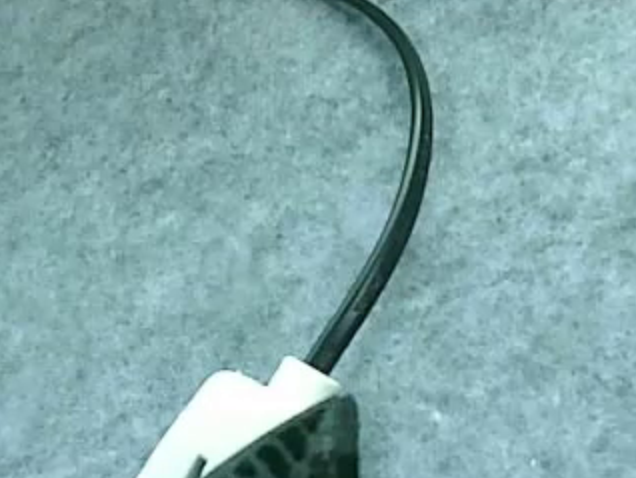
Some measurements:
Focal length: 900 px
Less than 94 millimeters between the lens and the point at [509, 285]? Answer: No
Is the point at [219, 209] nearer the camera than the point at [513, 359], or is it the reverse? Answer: The point at [513, 359]
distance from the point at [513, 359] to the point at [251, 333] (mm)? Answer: 57 millimeters
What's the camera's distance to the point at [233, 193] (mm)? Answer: 208 millimeters
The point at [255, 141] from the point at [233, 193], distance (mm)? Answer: 14 millimeters
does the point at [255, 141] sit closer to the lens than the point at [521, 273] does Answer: No
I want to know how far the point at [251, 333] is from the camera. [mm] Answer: 189 millimeters
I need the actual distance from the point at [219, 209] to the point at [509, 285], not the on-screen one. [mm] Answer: 72 millimeters
